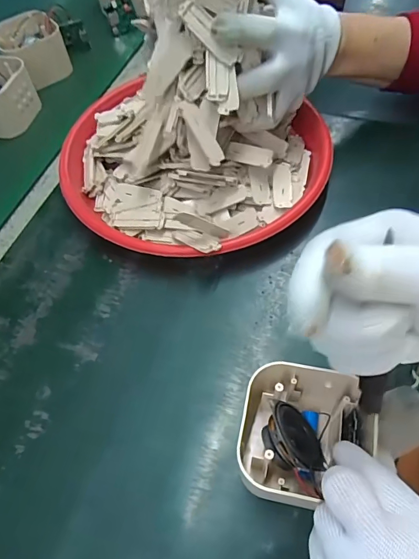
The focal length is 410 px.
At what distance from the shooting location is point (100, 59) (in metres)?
0.669

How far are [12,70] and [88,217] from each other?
284mm

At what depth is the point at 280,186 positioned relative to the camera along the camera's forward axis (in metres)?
0.432

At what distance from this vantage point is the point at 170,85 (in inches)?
14.94

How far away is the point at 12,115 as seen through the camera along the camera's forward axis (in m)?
0.552

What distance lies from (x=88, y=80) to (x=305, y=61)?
0.402 m

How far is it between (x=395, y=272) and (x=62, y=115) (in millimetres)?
607

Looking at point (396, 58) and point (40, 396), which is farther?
point (396, 58)

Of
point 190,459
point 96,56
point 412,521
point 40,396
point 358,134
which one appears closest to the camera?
point 412,521

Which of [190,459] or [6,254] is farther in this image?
[6,254]

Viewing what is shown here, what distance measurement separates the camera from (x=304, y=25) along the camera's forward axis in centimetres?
37.8

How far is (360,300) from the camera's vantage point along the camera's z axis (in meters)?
0.189

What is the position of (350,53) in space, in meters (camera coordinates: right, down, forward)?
(0.140, -0.222, 0.429)

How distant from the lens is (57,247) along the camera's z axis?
43.6cm

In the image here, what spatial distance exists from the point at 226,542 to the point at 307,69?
0.401 m

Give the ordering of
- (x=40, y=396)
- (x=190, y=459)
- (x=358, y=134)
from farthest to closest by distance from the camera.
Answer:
(x=358, y=134), (x=40, y=396), (x=190, y=459)

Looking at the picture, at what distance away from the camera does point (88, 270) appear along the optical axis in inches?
16.52

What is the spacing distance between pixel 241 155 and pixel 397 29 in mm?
198

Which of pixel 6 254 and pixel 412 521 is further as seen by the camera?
pixel 6 254

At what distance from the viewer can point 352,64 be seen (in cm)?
44.1

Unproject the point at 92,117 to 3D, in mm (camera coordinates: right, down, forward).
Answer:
(-139, -189, 503)

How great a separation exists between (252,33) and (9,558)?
0.443 m

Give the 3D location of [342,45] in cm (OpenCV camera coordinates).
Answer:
(13.0, -22.6, 42.1)
